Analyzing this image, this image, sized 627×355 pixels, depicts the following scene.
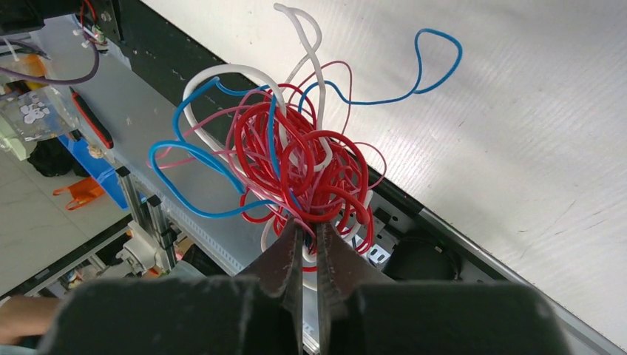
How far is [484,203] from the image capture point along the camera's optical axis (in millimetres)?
263

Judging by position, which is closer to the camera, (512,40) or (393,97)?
(512,40)

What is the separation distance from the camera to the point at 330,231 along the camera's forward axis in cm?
11.5

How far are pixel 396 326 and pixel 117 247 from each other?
9.215 feet

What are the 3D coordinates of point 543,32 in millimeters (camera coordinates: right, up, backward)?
(132, 85, -182)

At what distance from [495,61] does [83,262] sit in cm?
279.7

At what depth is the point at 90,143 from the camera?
879mm

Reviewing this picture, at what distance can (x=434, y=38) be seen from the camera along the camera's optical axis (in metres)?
0.217

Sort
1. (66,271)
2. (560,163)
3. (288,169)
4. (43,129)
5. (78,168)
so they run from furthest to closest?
(78,168) → (66,271) → (43,129) → (560,163) → (288,169)

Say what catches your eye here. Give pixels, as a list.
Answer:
- cables [296,159]

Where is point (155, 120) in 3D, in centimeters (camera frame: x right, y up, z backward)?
(-27.7, 10.5, -55.5)

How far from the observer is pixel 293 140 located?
0.131 m

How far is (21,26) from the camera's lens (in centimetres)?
44.1

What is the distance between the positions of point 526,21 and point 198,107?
1.268ft

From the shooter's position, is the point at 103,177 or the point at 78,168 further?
the point at 78,168

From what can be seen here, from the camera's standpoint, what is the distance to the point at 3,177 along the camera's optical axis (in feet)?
7.914

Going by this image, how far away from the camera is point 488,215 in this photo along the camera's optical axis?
26.7 cm

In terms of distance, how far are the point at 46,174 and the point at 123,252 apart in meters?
2.170
